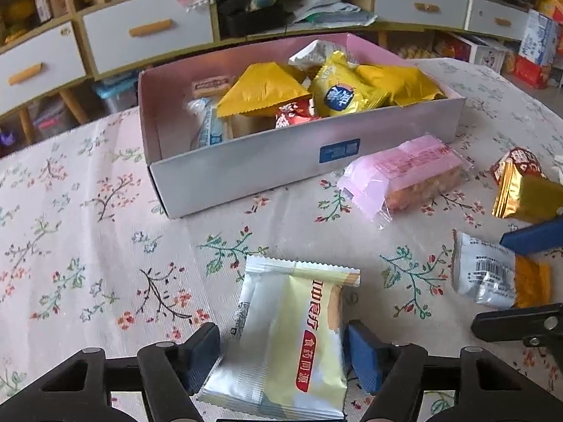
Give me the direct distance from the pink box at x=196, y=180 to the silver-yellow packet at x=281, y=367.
Approximately 12.2 centimetres.
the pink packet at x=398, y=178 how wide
Approximately 4.0 centimetres.
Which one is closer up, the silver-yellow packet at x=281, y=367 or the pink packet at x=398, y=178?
The silver-yellow packet.
